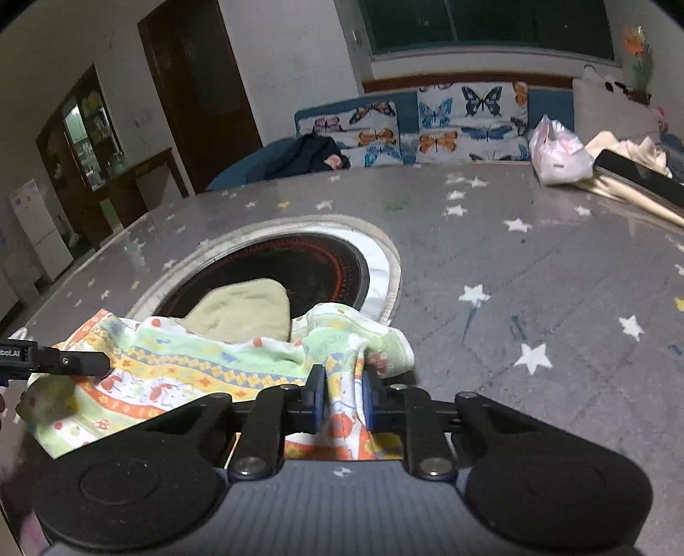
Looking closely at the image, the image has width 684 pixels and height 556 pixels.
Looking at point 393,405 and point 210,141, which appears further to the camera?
point 210,141

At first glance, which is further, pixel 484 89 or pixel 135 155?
pixel 135 155

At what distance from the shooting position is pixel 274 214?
0.43m

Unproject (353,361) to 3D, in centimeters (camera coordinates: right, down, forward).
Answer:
(0.5, 2.8, 13.5)

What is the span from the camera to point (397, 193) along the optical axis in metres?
0.39

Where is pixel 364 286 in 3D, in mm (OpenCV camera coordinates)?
(19, -7, 263)

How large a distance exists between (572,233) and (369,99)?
5.492ft

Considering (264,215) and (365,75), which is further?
(365,75)

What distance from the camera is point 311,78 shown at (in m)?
1.67

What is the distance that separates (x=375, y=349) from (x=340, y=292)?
12.3cm

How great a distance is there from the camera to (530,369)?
0.16 meters

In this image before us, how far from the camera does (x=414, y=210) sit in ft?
1.13

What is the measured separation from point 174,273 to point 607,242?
49.8 cm

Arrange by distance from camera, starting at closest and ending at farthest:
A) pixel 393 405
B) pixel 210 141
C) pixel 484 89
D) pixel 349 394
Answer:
pixel 393 405
pixel 349 394
pixel 484 89
pixel 210 141

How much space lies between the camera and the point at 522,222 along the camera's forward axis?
0.915 ft

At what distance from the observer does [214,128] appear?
226.7 centimetres

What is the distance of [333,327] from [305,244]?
207mm

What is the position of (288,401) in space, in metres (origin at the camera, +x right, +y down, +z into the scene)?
(-0.016, 0.032, 0.091)

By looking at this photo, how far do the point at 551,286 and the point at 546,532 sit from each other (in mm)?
217

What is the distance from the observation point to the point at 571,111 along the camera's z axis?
116.9cm

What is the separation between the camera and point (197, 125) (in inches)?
90.37

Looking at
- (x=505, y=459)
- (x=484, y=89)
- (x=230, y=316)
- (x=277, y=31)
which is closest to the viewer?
(x=505, y=459)

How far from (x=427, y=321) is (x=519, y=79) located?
206.5cm
